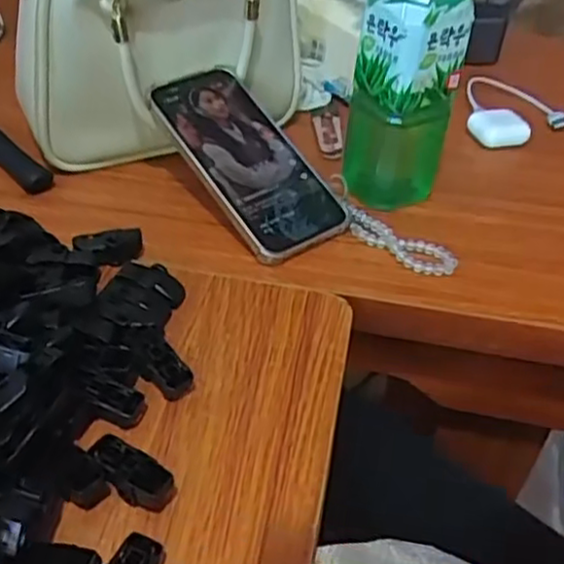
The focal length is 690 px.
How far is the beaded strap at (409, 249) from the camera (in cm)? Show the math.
Endpoints: (350, 222), (455, 271)
True size ≈ 8.2 cm
Apparent size = sqrt((455 - 350)^2 + (271 - 222)^2) = 116 px
Distance from the camera = focal length * true size / apparent size = 690 * 8.2 / 116 = 48.8 cm
